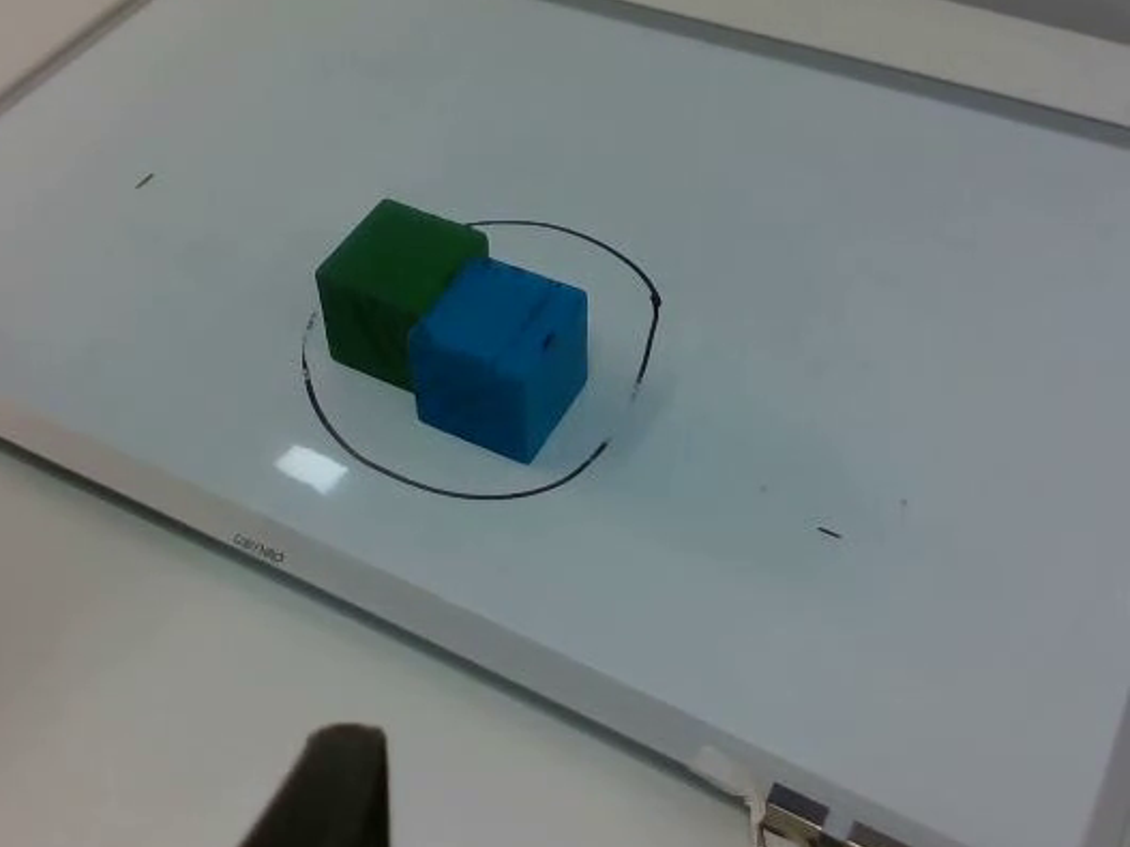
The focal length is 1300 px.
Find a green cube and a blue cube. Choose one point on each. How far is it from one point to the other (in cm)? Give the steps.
Green cube: at (384, 277), depth ≈ 49.4 cm
Blue cube: at (498, 352), depth ≈ 46.4 cm
Gap in the image plane ≈ 5.2 cm
Depth gap = 49.4 - 46.4 = 3.0 cm
Straight-line distance = √(gap in the image plane² + depth gap²) = √(5.2² + 3.0²) = 6.0 cm
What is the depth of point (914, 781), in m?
0.404
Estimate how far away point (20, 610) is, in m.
0.473
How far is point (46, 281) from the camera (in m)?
0.587
